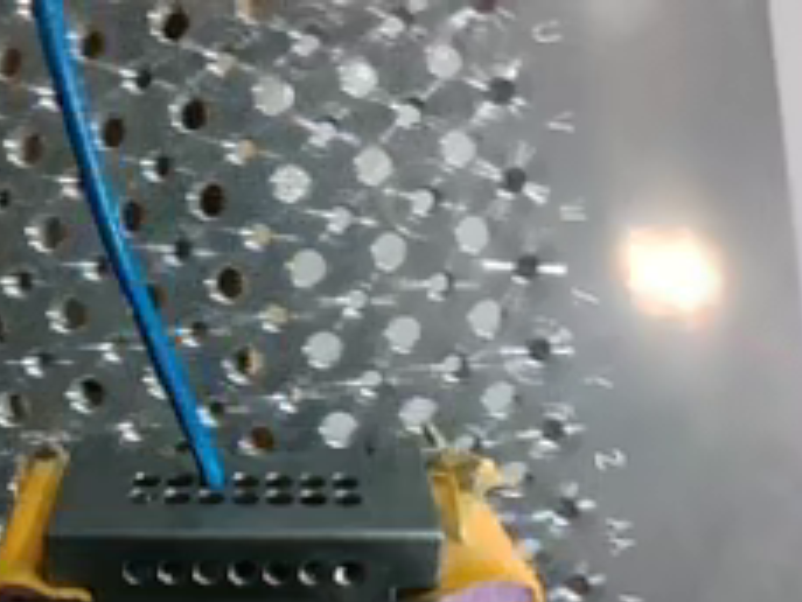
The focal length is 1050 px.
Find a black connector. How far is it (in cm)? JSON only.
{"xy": [239, 547], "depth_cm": 11.0}
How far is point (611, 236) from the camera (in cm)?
26.1
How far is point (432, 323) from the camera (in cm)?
26.9
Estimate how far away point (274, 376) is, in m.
0.275
